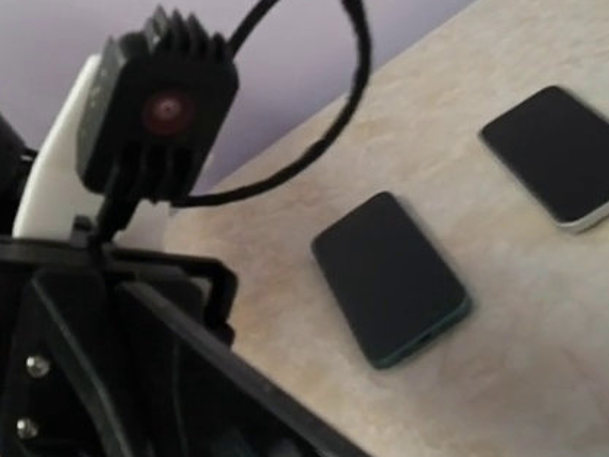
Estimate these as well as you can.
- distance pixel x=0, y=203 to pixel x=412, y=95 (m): 0.440
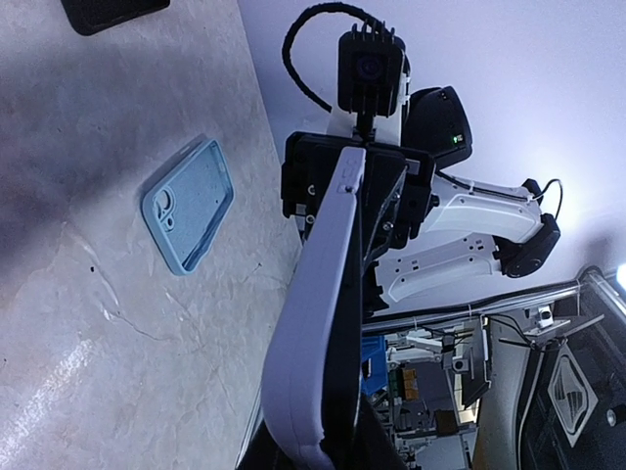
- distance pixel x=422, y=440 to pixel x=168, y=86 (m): 3.833
